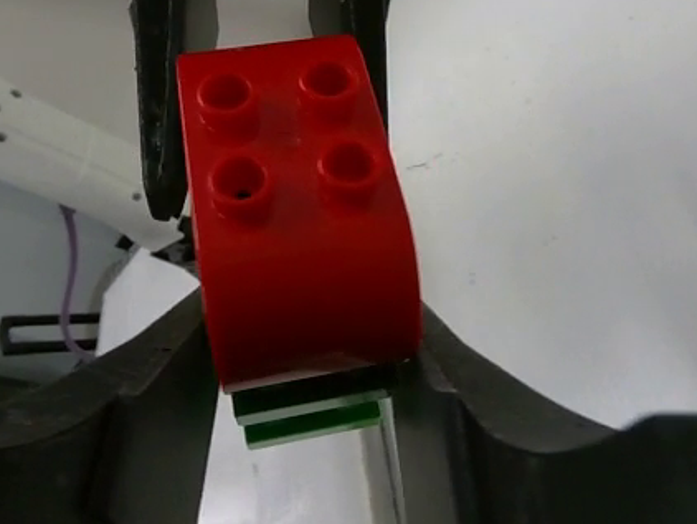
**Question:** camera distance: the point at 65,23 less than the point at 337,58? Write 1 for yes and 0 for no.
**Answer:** 0

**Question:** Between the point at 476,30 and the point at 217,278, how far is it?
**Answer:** The real-world distance between the point at 217,278 and the point at 476,30 is approximately 0.496 m.

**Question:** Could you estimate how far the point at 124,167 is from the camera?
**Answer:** The point at 124,167 appears at a camera distance of 0.475 m.

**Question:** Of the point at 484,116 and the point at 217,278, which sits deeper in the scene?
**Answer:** From the camera's viewpoint, the farther of the point at 484,116 and the point at 217,278 is the point at 484,116.

